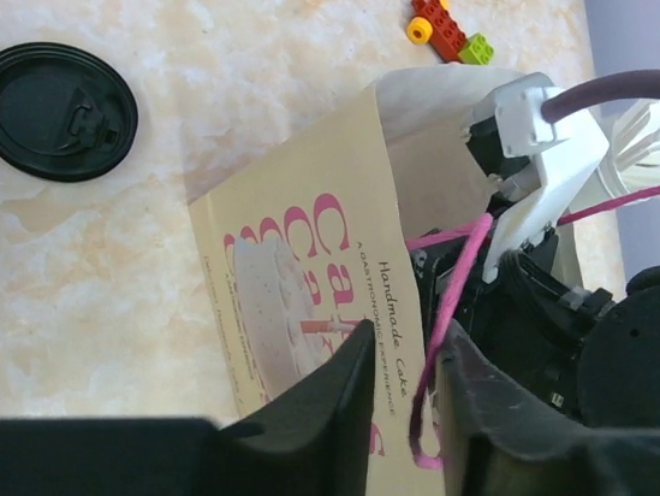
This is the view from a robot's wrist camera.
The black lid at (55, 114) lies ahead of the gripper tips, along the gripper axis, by 8.7 in.
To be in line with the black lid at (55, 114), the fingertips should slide 9.4 in to the left.
